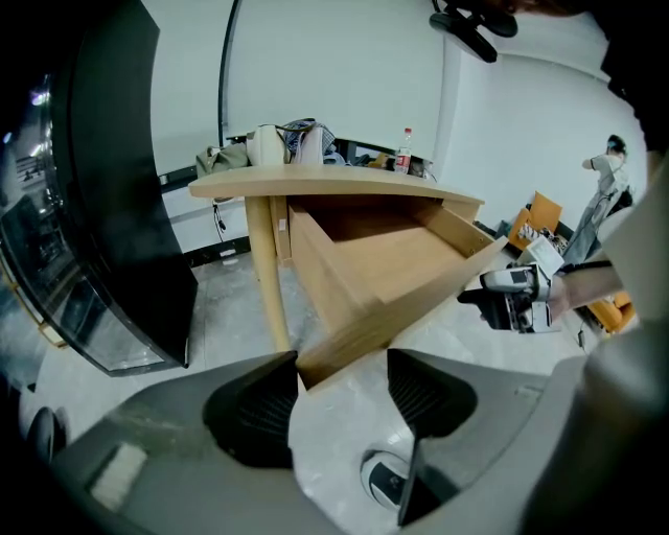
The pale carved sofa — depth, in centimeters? No pale carved sofa visible
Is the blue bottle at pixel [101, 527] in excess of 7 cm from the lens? Not visible
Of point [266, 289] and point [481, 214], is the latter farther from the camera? Yep
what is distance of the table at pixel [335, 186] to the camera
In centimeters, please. 15.3 cm
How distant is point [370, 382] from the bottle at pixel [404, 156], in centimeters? 90.9 cm
